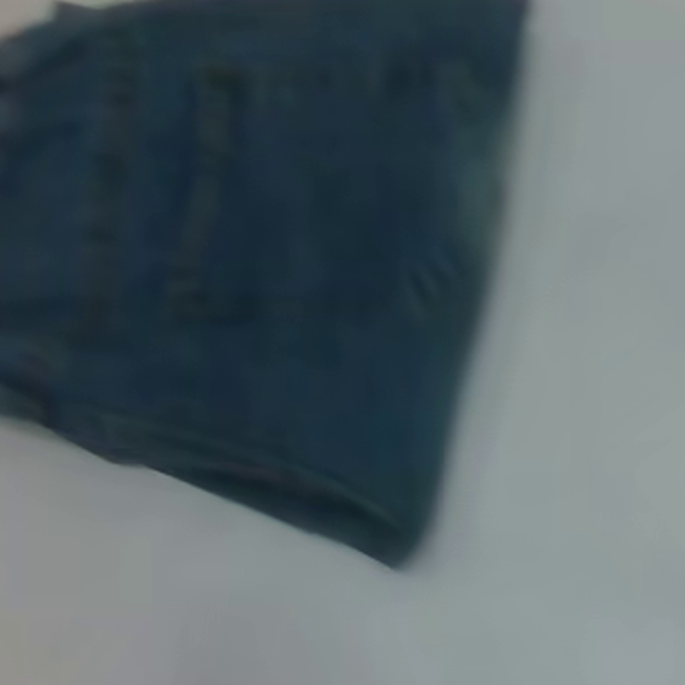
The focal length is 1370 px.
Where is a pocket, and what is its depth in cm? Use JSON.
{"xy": [325, 176], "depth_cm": 59.8}
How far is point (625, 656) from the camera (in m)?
0.533
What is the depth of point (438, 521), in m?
0.560
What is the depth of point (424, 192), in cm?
58.9
